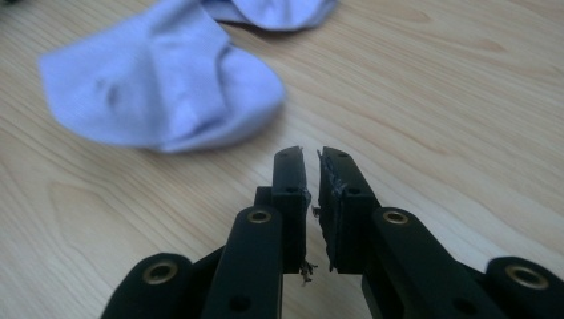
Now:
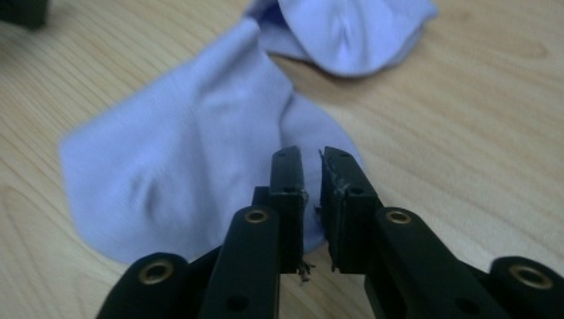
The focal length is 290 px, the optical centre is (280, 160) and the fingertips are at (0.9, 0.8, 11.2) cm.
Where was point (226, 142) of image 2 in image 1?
[174, 69]
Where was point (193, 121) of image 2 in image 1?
[147, 52]
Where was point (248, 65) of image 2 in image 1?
[191, 18]
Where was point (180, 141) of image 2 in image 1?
[136, 63]
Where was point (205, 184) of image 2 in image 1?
[157, 96]
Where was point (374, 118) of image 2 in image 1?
[297, 64]
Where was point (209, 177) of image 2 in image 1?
[160, 92]
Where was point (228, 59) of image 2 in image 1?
[175, 11]
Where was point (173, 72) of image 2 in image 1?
[129, 17]
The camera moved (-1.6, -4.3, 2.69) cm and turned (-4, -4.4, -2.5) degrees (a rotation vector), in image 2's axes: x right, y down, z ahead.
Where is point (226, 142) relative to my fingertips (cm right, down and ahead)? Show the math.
In image 1: (174, 69)
Lens distortion: small
Corrected for the turn = (174, 69) rotated by (4, 4.4, 2.5) degrees = (201, 45)
Parallax in y = 45 − 142 = -97 px
Pixels from centre = 45 − 160 = -115 px
Depth = (focal length × move down − pixels from centre × move ahead) / parallax = (290 × (-4.3) − (-115) × 2.69) / (-97) = (-1247 − (-309.35)) / (-97) = -937.65 / (-97) = 9.7 cm
Right of the camera = (x − centre x) × depth / focal length = (226 − 280) × 9.7 / 290 = -1.8 cm
Down from the camera = (y − centre y) × depth / focal length = (142 − 160) × 9.7 / 290 = -0.6 cm
From the fingertips = (right, down, depth) − fingertips = (-1.8, -0.6, 9.7) − (0.9, 0.8, 11.2) = (-2.7, -1.4, -1.5) cm
Is that point where the fingertips would close? maybe
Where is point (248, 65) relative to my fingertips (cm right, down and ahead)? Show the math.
In image 1: (191, 18)
Lens distortion: small
Corrected for the turn = (191, 18) rotated by (4, 4.4, 2.5) degrees = (219, -8)
Parallax in y = -8 − 65 = -73 px
Pixels from centre = -8 − 160 = -168 px
Depth = (focal length × move down − pixels from centre × move ahead) / parallax = (290 × (-4.3) − (-168) × 2.69) / (-73) = (-1247 − (-451.92)) / (-73) = -795.08 / (-73) = 10.9 cm
Right of the camera = (x − centre x) × depth / focal length = (248 − 280) × 10.9 / 290 = -1.2 cm
Down from the camera = (y − centre y) × depth / focal length = (65 − 160) × 10.9 / 290 = -3.6 cm
From the fingertips = (right, down, depth) − fingertips = (-1.2, -3.6, 10.9) − (0.9, 0.8, 11.2) = (-2.1, -4.4, -0.3) cm
Is that point where the fingertips would close? no
